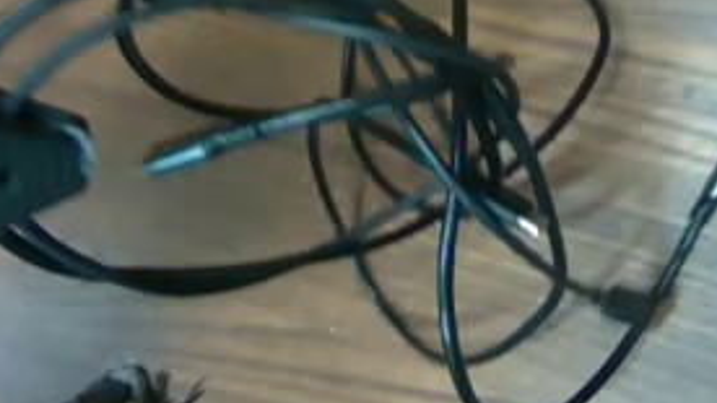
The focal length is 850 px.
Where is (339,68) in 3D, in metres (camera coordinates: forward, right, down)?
(0.402, -0.008, -0.064)

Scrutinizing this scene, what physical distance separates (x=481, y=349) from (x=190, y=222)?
0.587ft

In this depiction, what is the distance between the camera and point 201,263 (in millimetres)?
465

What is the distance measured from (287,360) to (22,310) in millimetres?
206

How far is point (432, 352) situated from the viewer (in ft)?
1.272

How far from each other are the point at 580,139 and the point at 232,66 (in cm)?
19.2

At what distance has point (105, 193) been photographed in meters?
0.504

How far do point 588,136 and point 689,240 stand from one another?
5.7 centimetres

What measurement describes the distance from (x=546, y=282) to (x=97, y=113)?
28.6 centimetres

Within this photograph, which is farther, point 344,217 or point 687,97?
point 344,217

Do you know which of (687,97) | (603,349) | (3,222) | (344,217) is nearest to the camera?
(3,222)

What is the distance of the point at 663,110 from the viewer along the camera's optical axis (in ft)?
1.036

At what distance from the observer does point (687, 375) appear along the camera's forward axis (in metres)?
0.322

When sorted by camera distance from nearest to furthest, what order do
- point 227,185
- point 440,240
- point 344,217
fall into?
point 440,240 < point 344,217 < point 227,185

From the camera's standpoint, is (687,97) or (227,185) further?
(227,185)

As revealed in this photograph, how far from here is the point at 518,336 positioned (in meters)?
0.362

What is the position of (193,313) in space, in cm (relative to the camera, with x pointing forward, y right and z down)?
(47.2, -8.5, 5.8)

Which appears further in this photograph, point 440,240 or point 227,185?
point 227,185

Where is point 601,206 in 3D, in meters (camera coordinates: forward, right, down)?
(0.335, 0.099, 0.002)

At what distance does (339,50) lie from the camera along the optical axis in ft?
1.317

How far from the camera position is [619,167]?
32.8 centimetres

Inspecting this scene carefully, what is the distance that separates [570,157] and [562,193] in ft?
0.051

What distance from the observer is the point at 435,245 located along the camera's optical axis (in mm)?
381
